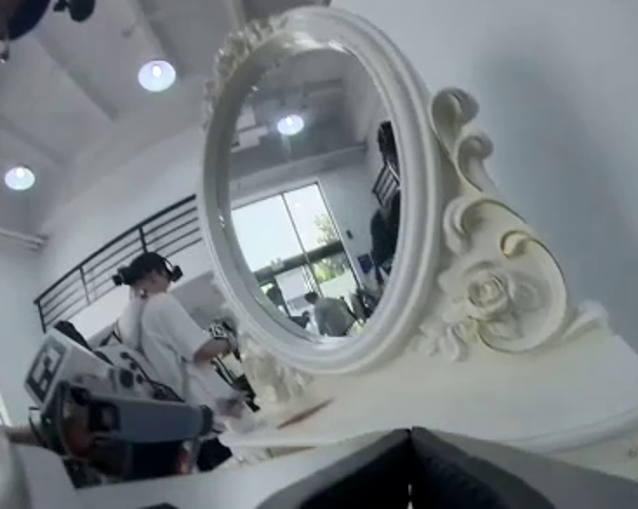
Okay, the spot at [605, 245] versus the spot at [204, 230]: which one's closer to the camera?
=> spot at [605, 245]
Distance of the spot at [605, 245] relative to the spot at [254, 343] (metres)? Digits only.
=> 0.718
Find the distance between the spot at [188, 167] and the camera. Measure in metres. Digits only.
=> 4.801
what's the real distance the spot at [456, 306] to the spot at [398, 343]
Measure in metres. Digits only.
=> 0.095
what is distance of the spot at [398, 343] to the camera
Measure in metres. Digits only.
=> 0.322
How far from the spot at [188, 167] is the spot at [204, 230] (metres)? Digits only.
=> 4.886
